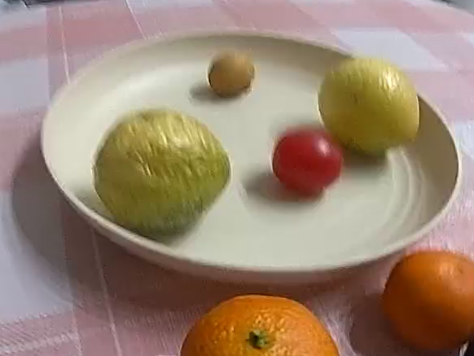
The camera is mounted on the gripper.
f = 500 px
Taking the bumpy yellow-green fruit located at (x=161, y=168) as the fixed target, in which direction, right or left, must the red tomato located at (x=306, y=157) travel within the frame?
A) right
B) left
B
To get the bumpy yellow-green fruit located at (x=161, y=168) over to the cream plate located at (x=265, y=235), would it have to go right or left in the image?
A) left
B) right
B
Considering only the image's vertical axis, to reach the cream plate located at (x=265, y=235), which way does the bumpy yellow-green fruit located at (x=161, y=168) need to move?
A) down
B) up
A
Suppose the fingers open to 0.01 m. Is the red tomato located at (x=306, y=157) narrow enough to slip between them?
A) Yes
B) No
B
